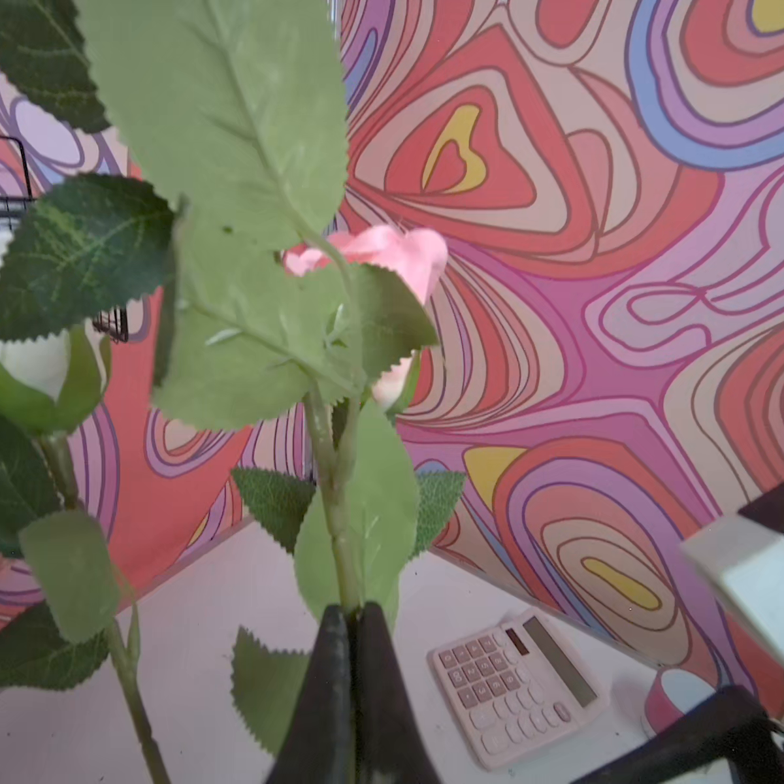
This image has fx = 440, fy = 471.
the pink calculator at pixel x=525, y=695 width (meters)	0.15
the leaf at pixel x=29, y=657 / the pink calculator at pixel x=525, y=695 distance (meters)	0.49
